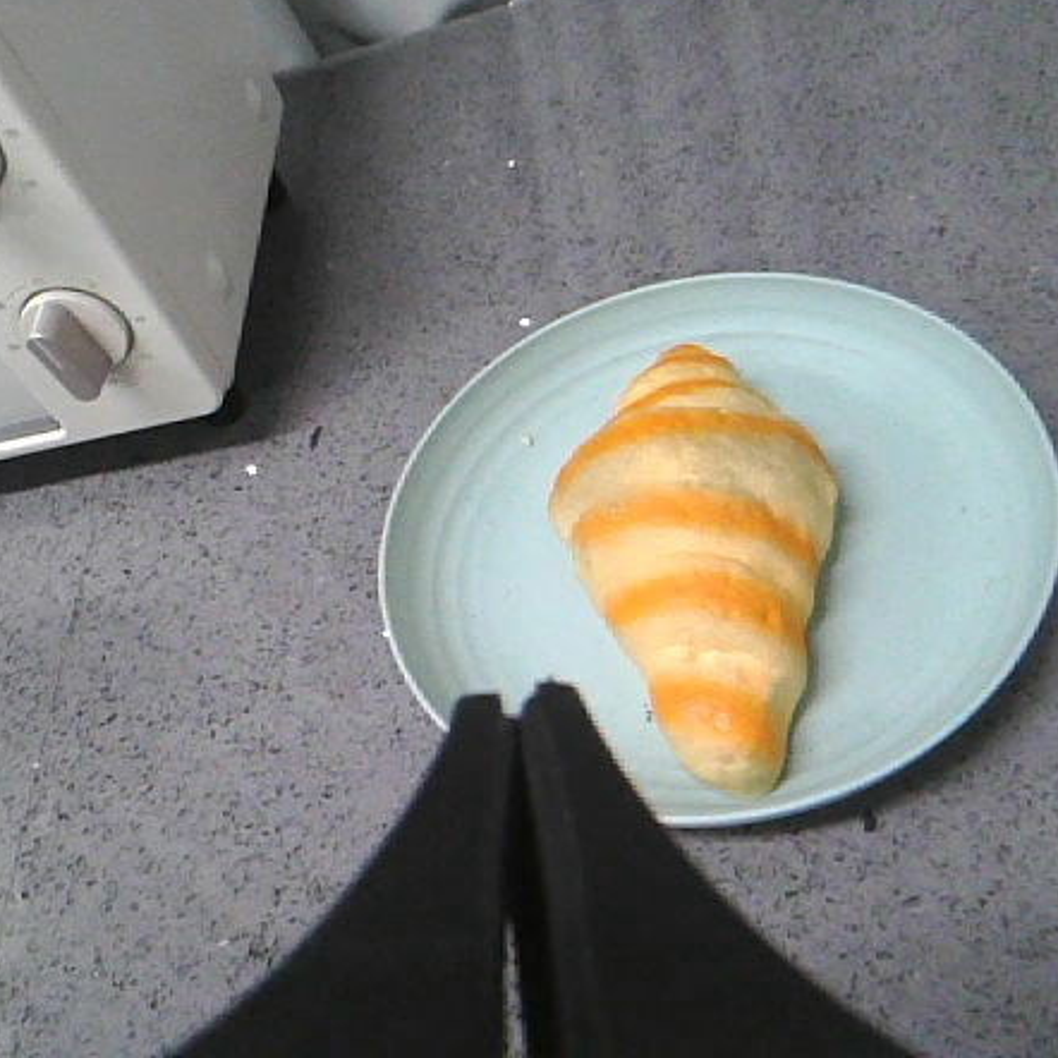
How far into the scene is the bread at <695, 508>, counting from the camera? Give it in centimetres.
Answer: 32.1cm
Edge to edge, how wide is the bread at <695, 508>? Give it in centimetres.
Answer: 7.2cm
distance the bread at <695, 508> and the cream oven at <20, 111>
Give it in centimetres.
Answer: 22.1cm
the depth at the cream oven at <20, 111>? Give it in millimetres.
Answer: 338mm
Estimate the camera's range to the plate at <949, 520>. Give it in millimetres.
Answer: 346mm
